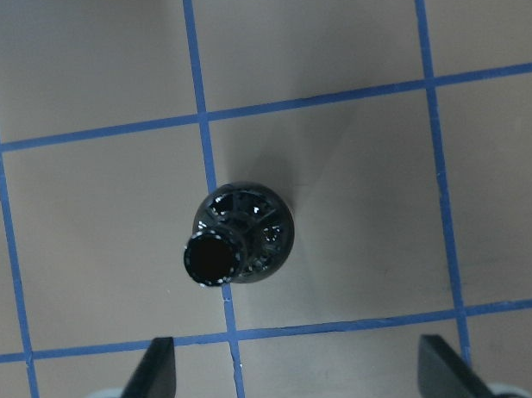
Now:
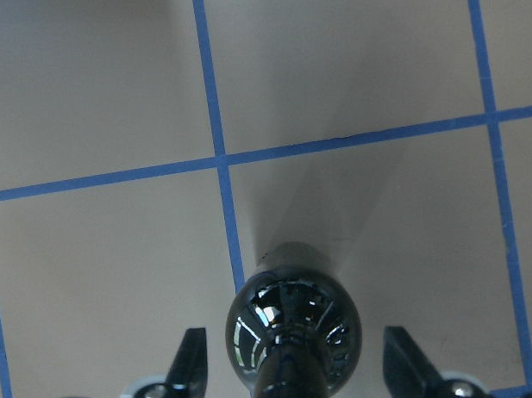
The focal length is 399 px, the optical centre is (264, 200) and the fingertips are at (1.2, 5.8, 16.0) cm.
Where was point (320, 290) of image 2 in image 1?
[266, 200]
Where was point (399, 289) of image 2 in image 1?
[350, 228]
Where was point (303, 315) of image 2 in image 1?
[249, 211]
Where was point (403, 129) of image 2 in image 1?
[356, 92]
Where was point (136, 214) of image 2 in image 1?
[131, 162]
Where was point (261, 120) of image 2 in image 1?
[237, 83]
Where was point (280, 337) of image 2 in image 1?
[227, 218]
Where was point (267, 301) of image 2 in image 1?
[223, 206]
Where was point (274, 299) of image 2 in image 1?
[228, 204]
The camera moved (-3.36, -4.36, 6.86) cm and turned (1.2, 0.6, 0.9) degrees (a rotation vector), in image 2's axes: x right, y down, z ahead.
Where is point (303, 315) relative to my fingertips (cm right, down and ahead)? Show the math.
Same point in image 1: (249, 211)
Lens distortion: small
Corrected for the turn = (249, 211) rotated by (-1.2, -0.6, -0.9) degrees = (245, 220)
Disparity in y = 220 - 315 = -95 px
Pixels from centre = 220 - 200 = 20 px
Depth = (focal length * move down - pixels from centre * move ahead) / disparity = (399 * (-4.36) - 20 * 6.86) / (-95) = (-1739.64 - 137.2) / (-95) = -1876.84 / (-95) = 19.8 cm
Right of the camera = (x - centre x) * depth / focal length = (303 - 264) * 19.8 / 399 = 1.9 cm
Down from the camera = (y - centre y) * depth / focal length = (315 - 200) * 19.8 / 399 = 5.7 cm
From the fingertips = (right, down, depth) - fingertips = (1.9, 5.7, 19.8) - (1.2, 5.8, 16.0) = (0.7, -0.1, 3.8) cm
Between the fingers? no
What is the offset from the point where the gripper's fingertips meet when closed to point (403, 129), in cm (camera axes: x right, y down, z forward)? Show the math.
Same point in image 1: (356, 92)
Lens distortion: small
Corrected for the turn = (356, 92) rotated by (-1.2, -0.6, -0.9) degrees = (349, 100)
Disparity in x = 349 - 403 = -54 px
Pixels from centre = 349 - 264 = 85 px
Depth = (focal length * move right - pixels from centre * move ahead) / disparity = (399 * (-3.36) - 85 * 6.86) / (-54) = (-1340.64 - 583.1) / (-54) = -1923.74 / (-54) = 35.6 cm
Right of the camera = (x - centre x) * depth / focal length = (403 - 264) * 35.6 / 399 = 12.4 cm
Down from the camera = (y - centre y) * depth / focal length = (129 - 200) * 35.6 / 399 = -6.3 cm
From the fingertips = (right, down, depth) - fingertips = (12.4, -6.3, 35.6) - (1.2, 5.8, 16.0) = (11.2, -12.1, 19.6) cm
Between the fingers? no
